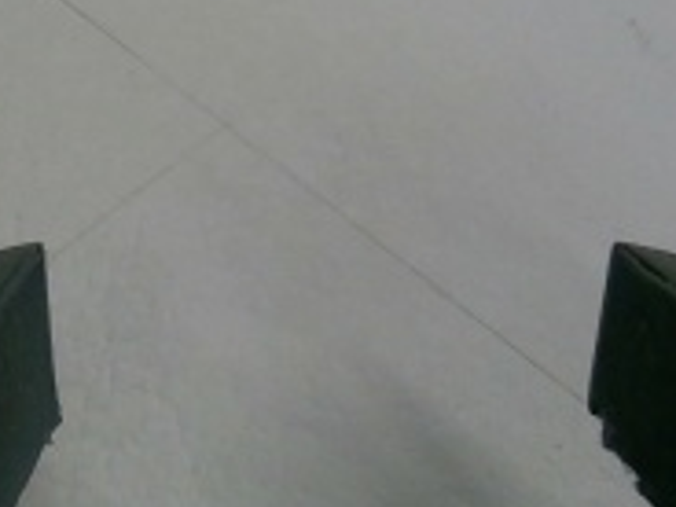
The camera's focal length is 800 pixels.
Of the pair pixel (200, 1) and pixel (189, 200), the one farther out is pixel (200, 1).
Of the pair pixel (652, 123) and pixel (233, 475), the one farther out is pixel (652, 123).
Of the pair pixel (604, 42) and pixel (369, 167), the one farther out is pixel (604, 42).
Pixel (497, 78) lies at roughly 17.9 cm from the camera.
